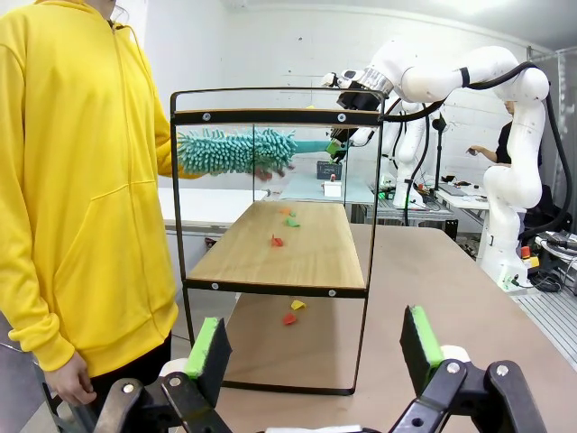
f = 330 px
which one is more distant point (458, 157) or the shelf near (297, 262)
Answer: point (458, 157)
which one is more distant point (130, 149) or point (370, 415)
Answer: point (130, 149)
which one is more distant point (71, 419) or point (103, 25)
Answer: point (71, 419)
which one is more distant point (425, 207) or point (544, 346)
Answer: point (425, 207)
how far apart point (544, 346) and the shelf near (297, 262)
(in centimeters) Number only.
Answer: 47.8
